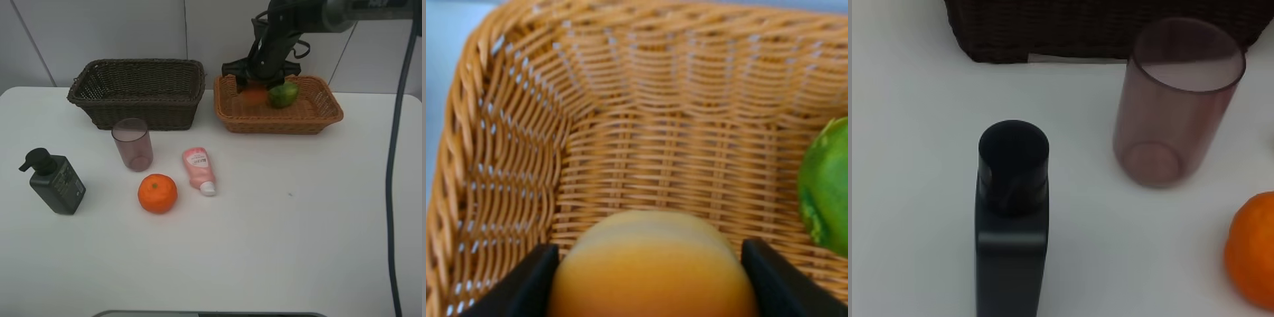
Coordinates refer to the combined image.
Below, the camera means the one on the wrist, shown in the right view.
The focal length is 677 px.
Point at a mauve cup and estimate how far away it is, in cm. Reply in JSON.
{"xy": [1175, 102], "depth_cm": 38.8}
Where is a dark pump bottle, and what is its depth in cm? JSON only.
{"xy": [1012, 237], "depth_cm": 29.6}
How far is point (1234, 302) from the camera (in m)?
0.42
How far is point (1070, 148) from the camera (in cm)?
49.0
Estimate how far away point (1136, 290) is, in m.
0.42
